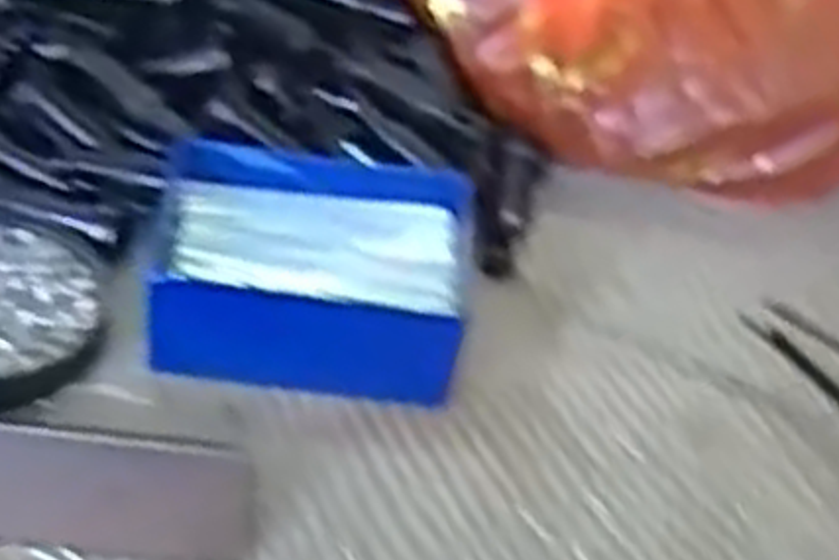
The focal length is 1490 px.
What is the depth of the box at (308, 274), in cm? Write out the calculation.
Edge pixels: (147, 256), (466, 298)
Real span: about 11.3 cm
Span in the image = sqrt((466 - 147)^2 + (298 - 256)^2) = 322 px
Distance from the camera = focal length * real span / span in the image = 1490 * 11.3 / 322 = 52.3 cm
